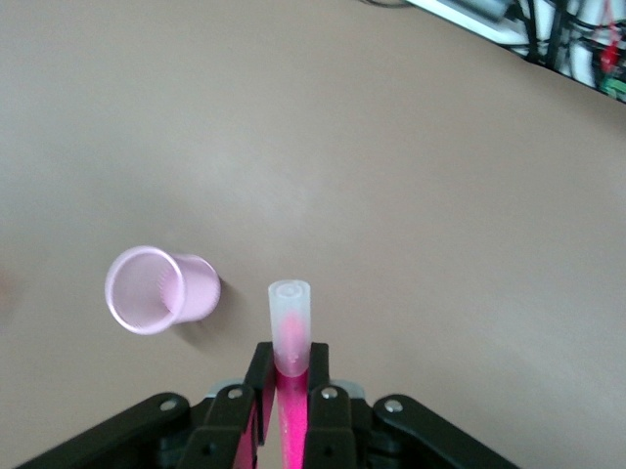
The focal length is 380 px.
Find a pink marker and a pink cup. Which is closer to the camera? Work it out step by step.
Pink marker: pixel (290, 295), depth ≈ 13.3 cm
Pink cup: pixel (157, 288), depth ≈ 48.1 cm
Depths: 13.3 < 48.1
Closer: pink marker
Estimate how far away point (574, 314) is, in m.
0.41
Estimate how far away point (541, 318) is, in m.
0.42
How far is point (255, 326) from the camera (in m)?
0.47
